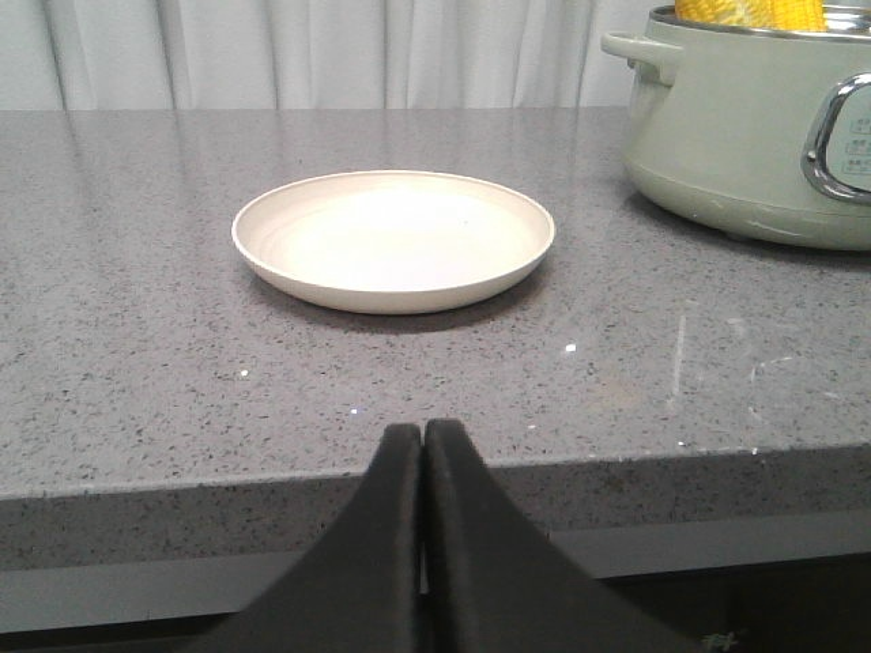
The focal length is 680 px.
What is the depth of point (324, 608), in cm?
6.6
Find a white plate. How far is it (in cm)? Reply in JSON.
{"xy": [376, 241], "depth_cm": 43.9}
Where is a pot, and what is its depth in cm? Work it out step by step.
Pixel: (749, 143)
Edges: (736, 27), (736, 233)
Span in the image = 233 - 27 = 206 px
Physical span ~ 12.4 cm
Depth = focal length * physical span / span in the image = 680 * 12.4 / 206 = 40.9 cm
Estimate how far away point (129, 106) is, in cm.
80.1
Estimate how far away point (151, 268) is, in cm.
41.4
